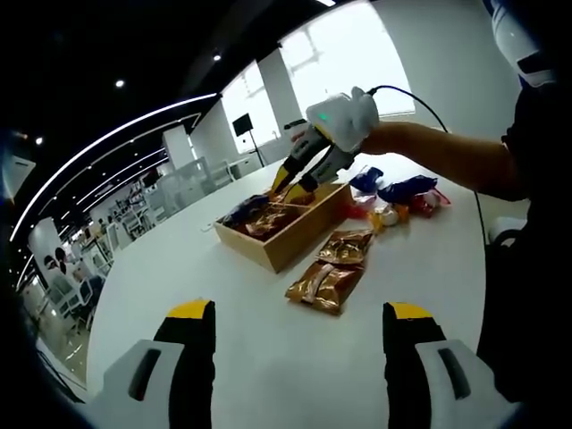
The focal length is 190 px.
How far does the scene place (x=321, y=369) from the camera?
0.112 metres

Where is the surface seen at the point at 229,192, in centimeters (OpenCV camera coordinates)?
(-32.4, -11.9, 86.2)

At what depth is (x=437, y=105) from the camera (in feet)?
4.499

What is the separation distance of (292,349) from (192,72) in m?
4.068

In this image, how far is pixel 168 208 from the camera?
1125mm

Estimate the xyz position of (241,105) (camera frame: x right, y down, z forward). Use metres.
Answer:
(-1.208, -2.467, 3.503)

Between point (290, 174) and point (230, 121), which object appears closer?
point (290, 174)

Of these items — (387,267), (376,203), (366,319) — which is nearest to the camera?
(366,319)

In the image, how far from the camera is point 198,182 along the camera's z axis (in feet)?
4.006

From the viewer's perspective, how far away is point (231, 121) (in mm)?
3966

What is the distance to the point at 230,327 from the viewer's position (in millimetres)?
174

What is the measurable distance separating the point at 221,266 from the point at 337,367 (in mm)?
247

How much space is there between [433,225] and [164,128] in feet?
19.865

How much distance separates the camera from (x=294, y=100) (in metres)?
2.616

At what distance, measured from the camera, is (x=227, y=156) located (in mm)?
4734

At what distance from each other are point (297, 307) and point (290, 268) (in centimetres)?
6.8

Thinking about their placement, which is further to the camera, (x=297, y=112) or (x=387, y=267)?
(x=297, y=112)

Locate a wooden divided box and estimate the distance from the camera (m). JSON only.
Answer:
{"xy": [295, 239], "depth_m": 0.256}
